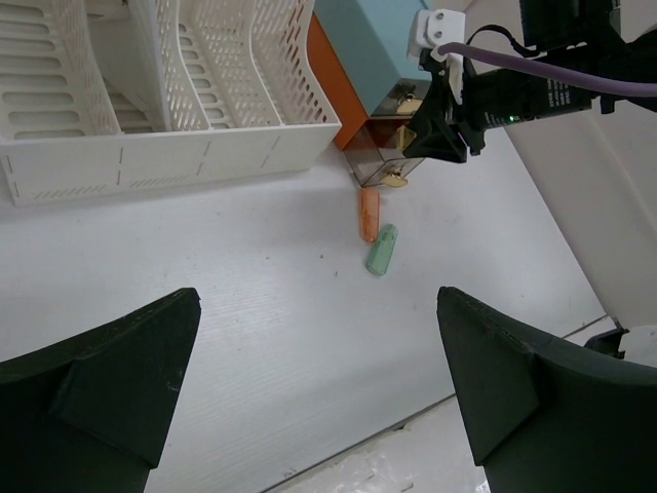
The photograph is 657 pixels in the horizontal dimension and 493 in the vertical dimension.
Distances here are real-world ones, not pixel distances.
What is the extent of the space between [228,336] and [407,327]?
22.6cm

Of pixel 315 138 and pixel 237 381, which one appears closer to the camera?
pixel 237 381

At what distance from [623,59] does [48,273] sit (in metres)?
0.499

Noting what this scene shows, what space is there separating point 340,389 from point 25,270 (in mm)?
311

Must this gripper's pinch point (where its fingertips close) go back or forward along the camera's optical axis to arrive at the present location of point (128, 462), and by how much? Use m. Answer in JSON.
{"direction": "back", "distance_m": 0.050}

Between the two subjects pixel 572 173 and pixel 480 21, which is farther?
pixel 480 21

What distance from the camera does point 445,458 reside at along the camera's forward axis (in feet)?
1.477

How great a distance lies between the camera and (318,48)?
56.1 centimetres

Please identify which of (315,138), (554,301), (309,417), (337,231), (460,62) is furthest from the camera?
(554,301)

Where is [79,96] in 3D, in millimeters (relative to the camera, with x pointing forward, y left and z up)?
(415, 263, 163)

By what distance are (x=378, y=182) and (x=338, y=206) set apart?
0.254 feet

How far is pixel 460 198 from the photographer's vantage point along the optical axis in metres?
0.677

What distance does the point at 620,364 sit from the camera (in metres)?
0.077

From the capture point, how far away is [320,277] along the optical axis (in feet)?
1.557

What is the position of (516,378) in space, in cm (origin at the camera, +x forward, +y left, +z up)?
(8.7, -4.1, -2.8)

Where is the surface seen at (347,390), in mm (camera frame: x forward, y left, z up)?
(430, -17, -148)

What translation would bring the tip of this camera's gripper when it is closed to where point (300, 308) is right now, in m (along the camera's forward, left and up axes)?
(0.295, 0.028, -0.046)

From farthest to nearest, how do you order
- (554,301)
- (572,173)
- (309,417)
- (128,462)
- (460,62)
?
(572,173), (554,301), (309,417), (460,62), (128,462)

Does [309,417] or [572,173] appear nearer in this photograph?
[309,417]

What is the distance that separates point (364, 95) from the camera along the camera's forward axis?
0.516 meters

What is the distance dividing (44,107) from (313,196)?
301 mm

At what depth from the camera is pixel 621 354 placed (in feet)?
1.468

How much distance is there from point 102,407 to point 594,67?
398mm

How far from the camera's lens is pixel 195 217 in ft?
1.411

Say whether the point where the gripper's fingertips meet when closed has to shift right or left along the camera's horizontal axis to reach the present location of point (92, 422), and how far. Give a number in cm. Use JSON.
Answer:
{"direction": "left", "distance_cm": 4.5}

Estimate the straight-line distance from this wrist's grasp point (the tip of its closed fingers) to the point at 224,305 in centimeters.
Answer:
27.7

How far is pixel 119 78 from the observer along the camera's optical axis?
423 millimetres
